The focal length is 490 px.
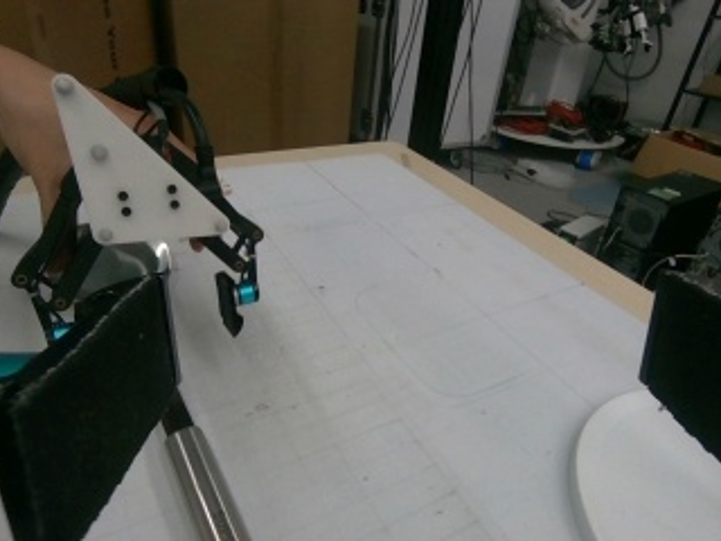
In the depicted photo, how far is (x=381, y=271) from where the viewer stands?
18.78 inches

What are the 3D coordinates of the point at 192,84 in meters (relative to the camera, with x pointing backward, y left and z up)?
(-1.764, 0.609, 0.675)

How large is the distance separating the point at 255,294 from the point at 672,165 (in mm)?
2700

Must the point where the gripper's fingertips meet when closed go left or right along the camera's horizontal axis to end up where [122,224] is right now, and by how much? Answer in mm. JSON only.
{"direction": "left", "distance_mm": 117}

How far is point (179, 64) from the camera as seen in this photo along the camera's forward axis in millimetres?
1702

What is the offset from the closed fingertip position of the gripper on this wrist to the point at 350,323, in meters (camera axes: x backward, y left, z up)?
(-0.293, 0.016, -0.037)

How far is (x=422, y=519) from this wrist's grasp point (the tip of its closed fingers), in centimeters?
20.3

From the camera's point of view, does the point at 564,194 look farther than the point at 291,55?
Yes

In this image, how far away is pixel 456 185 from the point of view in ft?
2.375

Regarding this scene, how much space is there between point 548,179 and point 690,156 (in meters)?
0.650

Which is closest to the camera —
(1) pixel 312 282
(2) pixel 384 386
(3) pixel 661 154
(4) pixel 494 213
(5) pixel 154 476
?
(5) pixel 154 476

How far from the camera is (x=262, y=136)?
79.98 inches

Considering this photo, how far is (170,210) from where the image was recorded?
230 millimetres

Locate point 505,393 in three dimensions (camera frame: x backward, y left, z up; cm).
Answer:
(-35.2, -10.4, -8.8)

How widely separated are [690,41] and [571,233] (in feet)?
7.058

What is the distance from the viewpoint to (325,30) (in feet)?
6.430

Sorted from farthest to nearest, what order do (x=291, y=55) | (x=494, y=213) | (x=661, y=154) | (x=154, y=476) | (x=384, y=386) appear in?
(x=661, y=154), (x=291, y=55), (x=494, y=213), (x=384, y=386), (x=154, y=476)

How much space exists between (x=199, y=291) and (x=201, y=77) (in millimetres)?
1588

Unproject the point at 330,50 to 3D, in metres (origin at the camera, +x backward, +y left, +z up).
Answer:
(-2.008, 0.125, 0.905)

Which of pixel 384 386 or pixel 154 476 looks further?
pixel 384 386

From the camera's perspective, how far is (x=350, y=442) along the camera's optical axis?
0.305 meters

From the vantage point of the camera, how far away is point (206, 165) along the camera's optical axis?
0.914ft

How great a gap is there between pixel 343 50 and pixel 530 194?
116.7 centimetres

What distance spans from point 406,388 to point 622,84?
374.2 centimetres

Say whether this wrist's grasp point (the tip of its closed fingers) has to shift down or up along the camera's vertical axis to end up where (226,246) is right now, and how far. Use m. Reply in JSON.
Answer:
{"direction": "up", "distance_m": 0.021}

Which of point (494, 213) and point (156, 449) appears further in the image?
point (494, 213)

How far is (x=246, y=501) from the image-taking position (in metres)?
0.267
